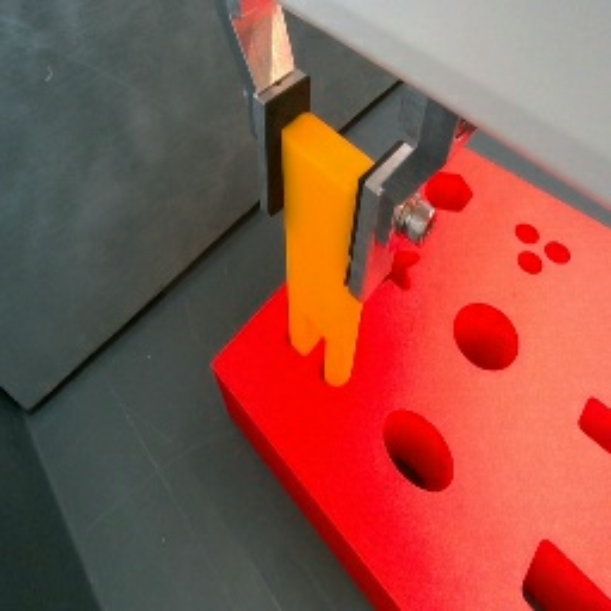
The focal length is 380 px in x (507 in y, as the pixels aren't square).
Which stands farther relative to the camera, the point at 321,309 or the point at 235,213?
the point at 235,213

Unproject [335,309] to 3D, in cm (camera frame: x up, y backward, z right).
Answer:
(0.0, -16.5, 1.6)

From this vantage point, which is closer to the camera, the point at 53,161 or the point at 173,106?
the point at 53,161

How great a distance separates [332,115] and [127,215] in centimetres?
21.6

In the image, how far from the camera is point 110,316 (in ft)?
0.953

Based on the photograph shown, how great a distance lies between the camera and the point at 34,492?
0.751ft

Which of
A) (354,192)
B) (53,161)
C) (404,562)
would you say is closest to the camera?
(354,192)

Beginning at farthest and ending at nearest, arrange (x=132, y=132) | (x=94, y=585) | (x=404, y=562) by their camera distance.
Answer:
(x=132, y=132) → (x=94, y=585) → (x=404, y=562)

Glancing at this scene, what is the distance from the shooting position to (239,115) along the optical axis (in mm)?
329

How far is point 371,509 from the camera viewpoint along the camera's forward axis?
0.179 m

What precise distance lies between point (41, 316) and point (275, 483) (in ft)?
0.623

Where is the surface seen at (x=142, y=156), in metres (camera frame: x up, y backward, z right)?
(0.089, -0.291, -0.123)

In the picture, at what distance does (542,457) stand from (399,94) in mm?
346

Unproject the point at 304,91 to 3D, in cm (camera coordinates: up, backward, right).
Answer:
(5.9, -13.6, 0.2)

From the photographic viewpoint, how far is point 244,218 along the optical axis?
35.4 cm

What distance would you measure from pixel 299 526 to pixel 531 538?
4.82 inches

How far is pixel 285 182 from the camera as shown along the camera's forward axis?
0.486 ft

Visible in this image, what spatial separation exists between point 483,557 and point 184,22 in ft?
1.121

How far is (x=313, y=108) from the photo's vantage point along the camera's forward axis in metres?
0.373

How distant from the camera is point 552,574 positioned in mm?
178

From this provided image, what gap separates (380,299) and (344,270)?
9.8 cm

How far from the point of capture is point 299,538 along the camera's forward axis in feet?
0.735
